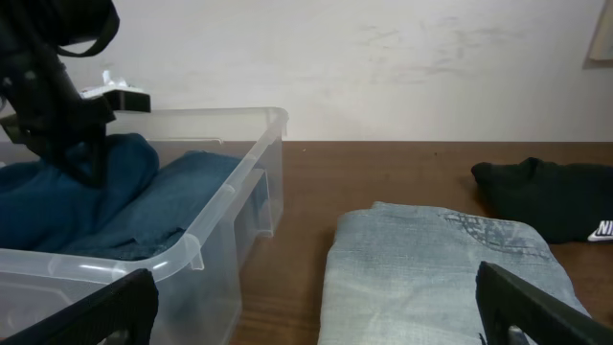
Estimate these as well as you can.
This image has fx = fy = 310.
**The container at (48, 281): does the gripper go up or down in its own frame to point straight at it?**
down

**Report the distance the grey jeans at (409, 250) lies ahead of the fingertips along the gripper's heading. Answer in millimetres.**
approx. 149 mm

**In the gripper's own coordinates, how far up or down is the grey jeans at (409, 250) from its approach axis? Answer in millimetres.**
down: 106 mm

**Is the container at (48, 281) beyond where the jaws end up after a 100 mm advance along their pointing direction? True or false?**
false

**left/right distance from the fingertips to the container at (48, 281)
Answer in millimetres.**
left: 163 mm

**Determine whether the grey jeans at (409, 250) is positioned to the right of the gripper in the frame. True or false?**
true

